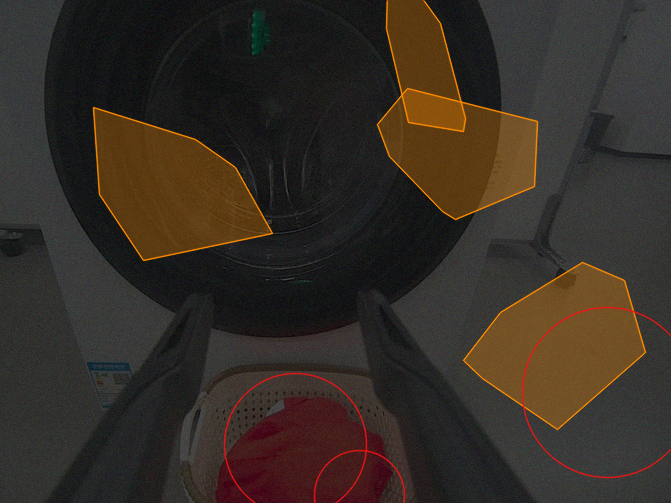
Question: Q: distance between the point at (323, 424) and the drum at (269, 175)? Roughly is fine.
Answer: About 33 cm.

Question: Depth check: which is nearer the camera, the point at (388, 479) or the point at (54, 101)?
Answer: The point at (54, 101).

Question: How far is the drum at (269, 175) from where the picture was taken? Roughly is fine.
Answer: About 47 cm.

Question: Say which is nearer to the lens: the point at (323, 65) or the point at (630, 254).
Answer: The point at (323, 65).

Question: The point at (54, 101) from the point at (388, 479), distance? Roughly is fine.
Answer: About 55 cm.

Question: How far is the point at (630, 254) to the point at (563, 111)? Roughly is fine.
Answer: About 66 cm.

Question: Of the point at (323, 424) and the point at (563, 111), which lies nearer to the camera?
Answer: The point at (323, 424).

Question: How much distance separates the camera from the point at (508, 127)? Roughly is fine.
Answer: About 43 cm.

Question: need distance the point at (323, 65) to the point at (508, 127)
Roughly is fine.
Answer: About 21 cm.

